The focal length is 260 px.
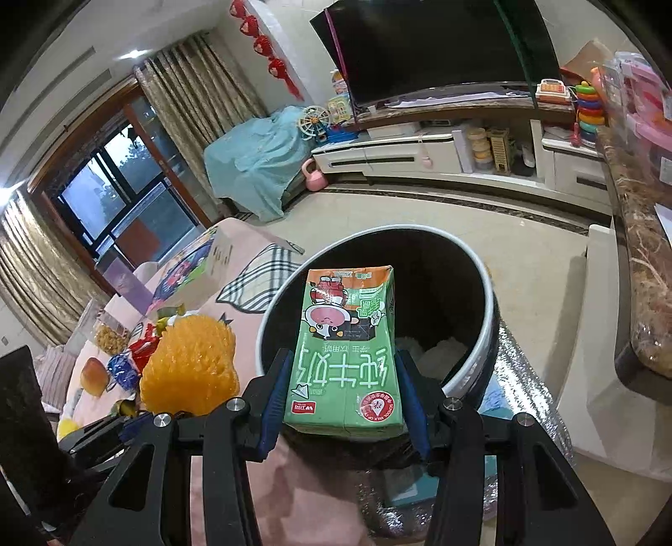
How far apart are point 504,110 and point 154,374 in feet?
3.674

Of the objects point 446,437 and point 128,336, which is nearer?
point 446,437

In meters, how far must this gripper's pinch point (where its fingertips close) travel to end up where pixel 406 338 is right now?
0.206

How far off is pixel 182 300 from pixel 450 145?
3.678 feet

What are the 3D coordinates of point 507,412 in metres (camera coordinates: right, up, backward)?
(0.217, -0.162, -0.261)

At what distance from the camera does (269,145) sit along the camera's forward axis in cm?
165.8

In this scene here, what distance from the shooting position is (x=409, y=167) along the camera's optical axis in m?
1.188

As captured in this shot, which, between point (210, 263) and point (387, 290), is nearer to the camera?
point (387, 290)

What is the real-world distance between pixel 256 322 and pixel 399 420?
0.771 feet

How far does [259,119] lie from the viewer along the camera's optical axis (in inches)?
73.09

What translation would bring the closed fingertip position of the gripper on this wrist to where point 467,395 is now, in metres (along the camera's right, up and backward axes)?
(0.077, -0.029, -0.008)

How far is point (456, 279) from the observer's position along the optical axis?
0.215 m

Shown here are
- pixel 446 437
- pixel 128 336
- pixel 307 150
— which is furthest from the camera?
pixel 307 150

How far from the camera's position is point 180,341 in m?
0.123

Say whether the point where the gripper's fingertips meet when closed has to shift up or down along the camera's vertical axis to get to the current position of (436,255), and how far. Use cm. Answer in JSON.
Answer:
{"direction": "up", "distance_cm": 6.8}

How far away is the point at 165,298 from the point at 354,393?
436mm

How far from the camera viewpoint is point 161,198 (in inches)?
116.07

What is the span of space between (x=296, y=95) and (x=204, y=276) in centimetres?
196.6

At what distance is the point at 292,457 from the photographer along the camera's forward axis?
0.160 metres

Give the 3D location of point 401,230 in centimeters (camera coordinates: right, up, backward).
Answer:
(5.7, 5.6, -24.1)

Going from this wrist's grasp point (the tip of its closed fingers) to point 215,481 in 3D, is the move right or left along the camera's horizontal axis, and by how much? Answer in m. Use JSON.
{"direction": "left", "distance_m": 0.031}

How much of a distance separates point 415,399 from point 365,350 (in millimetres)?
32

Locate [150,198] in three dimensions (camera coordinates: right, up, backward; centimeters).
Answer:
(-277.5, 131.1, -284.3)

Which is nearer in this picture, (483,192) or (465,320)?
(465,320)

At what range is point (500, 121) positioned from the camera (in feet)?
2.559

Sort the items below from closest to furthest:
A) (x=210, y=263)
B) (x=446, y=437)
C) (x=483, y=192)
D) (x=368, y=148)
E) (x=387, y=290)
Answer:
(x=446, y=437) → (x=387, y=290) → (x=210, y=263) → (x=483, y=192) → (x=368, y=148)

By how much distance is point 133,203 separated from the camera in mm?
2689
